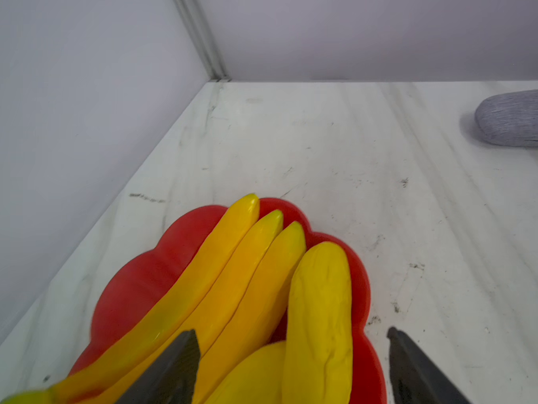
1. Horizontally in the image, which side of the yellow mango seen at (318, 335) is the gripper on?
Left.
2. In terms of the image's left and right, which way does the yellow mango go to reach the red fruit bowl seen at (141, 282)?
Left.
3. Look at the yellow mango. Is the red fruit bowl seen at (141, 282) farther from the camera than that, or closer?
Farther.
